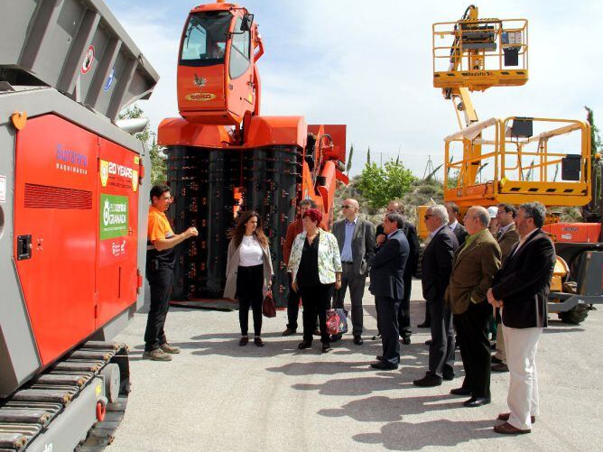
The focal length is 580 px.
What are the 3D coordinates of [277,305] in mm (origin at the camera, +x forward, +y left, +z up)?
(10101, 416, -1376)

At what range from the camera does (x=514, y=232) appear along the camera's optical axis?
22.5 feet

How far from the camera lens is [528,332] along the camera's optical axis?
4716 millimetres

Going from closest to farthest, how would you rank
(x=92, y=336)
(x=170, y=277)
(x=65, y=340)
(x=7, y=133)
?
(x=7, y=133) < (x=65, y=340) < (x=92, y=336) < (x=170, y=277)

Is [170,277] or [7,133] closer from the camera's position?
[7,133]

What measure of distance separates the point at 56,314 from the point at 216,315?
637 centimetres

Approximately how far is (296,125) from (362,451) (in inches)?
262

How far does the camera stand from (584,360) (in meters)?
7.15

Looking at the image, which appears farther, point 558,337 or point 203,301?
point 203,301

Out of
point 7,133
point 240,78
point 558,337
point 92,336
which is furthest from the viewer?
point 240,78

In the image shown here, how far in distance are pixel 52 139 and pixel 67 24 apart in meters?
0.96

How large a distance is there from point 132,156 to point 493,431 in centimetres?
373

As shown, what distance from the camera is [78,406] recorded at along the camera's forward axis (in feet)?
11.5

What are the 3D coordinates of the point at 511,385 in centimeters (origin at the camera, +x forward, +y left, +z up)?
(477, -170, -130)

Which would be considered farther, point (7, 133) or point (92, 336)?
point (92, 336)

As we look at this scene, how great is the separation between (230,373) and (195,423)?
1.48 meters

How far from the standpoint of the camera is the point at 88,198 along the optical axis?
375 centimetres

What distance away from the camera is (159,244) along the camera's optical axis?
20.7 ft

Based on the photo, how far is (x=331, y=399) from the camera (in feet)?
18.2

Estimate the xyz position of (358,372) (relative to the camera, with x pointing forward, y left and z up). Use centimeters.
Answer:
(650, -64, -163)

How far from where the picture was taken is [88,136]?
12.3 ft

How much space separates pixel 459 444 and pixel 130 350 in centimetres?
417

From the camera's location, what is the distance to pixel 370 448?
440cm
